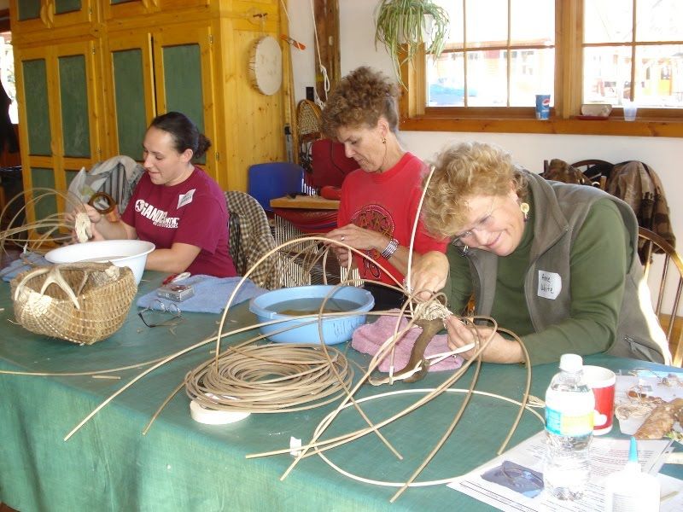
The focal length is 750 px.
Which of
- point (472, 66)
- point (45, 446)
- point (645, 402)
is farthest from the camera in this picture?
point (472, 66)

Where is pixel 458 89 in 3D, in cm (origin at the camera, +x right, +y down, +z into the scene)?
(69, -99, 445)

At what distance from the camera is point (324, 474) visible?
3.88 feet

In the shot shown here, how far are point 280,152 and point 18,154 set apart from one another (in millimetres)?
4705

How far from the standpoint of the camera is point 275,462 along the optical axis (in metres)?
1.24

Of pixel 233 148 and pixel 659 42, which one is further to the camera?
pixel 233 148

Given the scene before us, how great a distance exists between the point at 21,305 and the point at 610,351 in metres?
1.42

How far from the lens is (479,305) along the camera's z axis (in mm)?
1977

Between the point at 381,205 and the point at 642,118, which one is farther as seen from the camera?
the point at 642,118

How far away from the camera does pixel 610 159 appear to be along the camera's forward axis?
12.5 feet

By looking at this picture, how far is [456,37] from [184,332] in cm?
303

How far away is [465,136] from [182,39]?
6.27 ft

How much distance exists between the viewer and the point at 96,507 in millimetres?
1556

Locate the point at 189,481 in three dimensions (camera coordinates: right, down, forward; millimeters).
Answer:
(-276, 410, 1358)

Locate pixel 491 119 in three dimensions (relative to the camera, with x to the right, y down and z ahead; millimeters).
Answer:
(837, -761, 4184)

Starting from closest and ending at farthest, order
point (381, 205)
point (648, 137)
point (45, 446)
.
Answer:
point (45, 446)
point (381, 205)
point (648, 137)

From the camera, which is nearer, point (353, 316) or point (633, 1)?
point (353, 316)

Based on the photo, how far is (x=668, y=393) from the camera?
1.42 m

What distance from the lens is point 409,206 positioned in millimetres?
2447

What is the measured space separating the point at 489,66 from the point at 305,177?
133cm

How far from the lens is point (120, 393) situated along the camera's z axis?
156 cm

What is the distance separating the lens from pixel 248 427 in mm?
1369

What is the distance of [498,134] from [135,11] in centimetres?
260
